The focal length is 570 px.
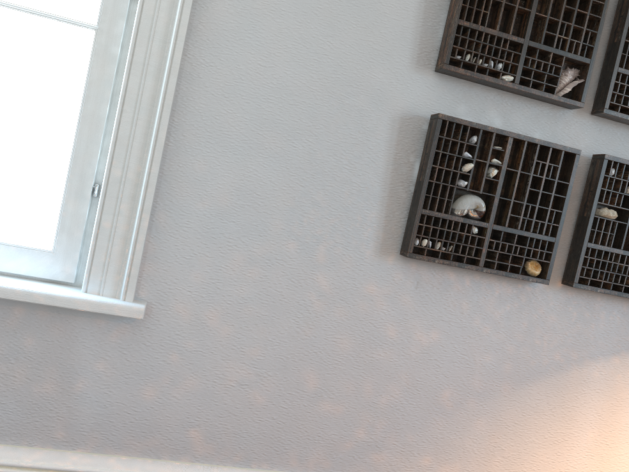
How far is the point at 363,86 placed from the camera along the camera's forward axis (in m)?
1.60

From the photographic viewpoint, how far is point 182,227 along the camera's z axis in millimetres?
1522

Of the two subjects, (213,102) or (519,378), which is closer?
(213,102)

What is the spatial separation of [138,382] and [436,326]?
0.86 metres

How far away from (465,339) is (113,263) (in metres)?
1.04

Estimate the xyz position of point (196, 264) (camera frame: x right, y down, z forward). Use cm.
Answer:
(-32, 8, 154)

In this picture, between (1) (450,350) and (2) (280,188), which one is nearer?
(2) (280,188)

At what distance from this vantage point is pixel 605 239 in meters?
1.74

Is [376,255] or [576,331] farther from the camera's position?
[576,331]

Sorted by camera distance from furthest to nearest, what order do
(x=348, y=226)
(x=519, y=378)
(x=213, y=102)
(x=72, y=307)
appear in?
(x=519, y=378), (x=348, y=226), (x=213, y=102), (x=72, y=307)

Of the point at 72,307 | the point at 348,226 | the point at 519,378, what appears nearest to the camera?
the point at 72,307

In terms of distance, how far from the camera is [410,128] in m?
1.64

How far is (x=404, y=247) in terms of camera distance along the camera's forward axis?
1.63 metres

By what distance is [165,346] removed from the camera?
60.5 inches

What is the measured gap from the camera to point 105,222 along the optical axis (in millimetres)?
1465

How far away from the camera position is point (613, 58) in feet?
5.61

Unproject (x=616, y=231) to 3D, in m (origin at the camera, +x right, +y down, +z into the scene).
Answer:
(0.95, -0.01, 1.78)

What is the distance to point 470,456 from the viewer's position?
176 centimetres

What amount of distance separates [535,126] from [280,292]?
0.93 metres

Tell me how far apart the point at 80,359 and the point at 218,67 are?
85 cm

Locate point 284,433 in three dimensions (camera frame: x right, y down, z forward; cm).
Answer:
(-9, 56, 162)

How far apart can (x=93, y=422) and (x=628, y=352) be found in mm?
1653

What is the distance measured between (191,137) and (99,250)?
380 millimetres
